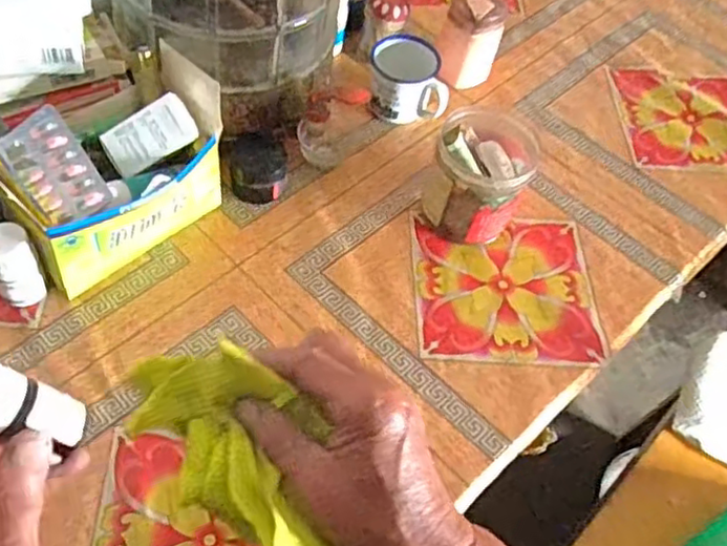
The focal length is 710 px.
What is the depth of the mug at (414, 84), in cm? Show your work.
Opposite edges: (408, 33), (408, 124)
Real size: about 9.0 cm
Size in pixels = 124 - 33 = 91 px
Depth = focal length * real size / size in pixels = 710 * 9.0 / 91 = 70.2 cm
